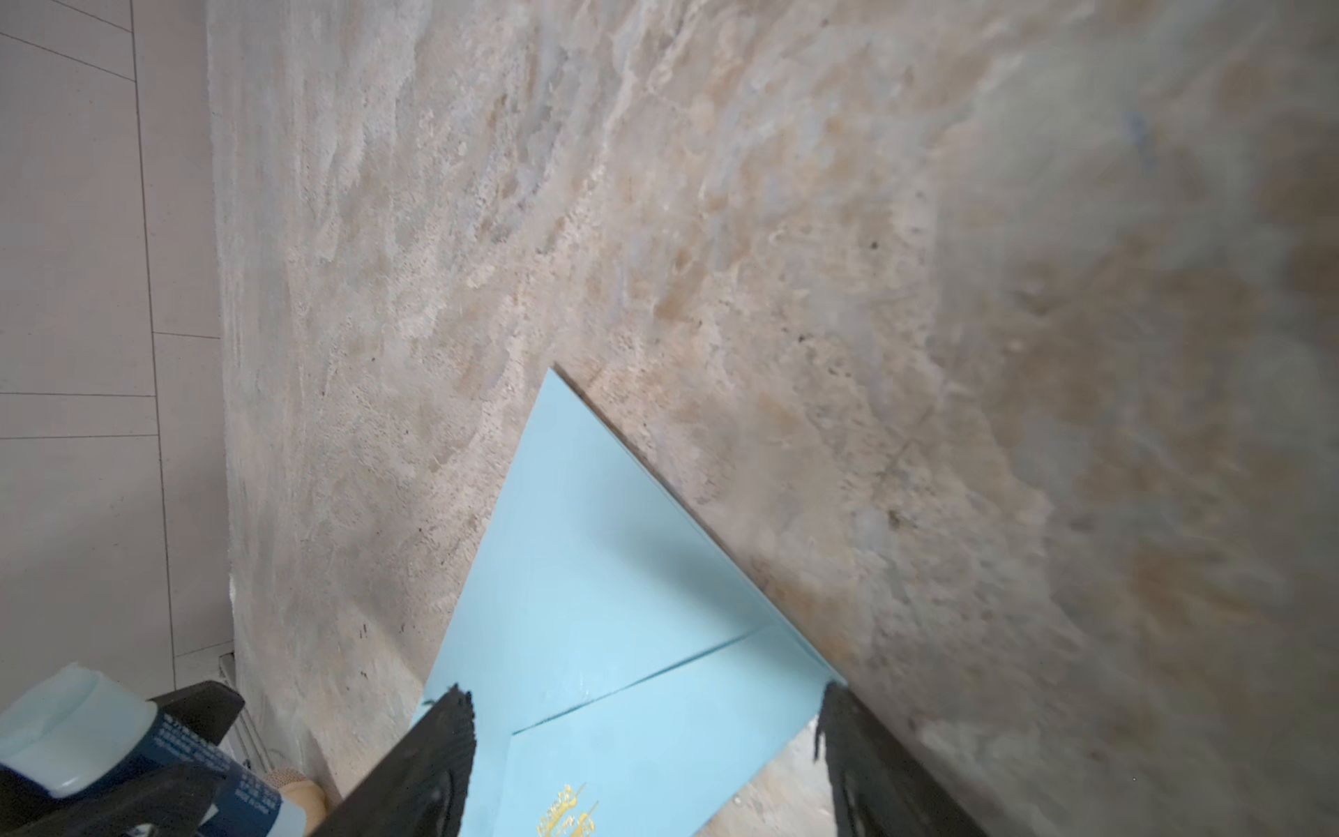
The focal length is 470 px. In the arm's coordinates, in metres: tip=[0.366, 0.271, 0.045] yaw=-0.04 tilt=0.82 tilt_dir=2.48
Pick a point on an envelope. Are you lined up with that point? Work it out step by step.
Envelope: pixel (644, 681)
Spot straight below the gripper: (712, 669)
Offset right in the image ~ -0.022 m
Offset up in the image ~ -0.010 m
Image right, in the arm's axes = (cos(yaw), sin(yaw)) = (cos(-0.04), sin(-0.04)) = (0.999, -0.040)
Image up, in the arm's axes = (-sin(yaw), cos(yaw)) = (0.040, 0.999)
Move = offset right * image right + offset up * image up = -0.022 * (0.999, -0.040) + (-0.010) * (0.040, 0.999) = (-0.022, -0.009) m
New position = tip + move = (0.366, 0.271) + (-0.022, -0.009) = (0.344, 0.262) m
Length of the move = sqrt((-0.022)**2 + (-0.009)**2) = 0.024 m
Lined up (within 0.02 m)? 0.024 >= 0.02, so no
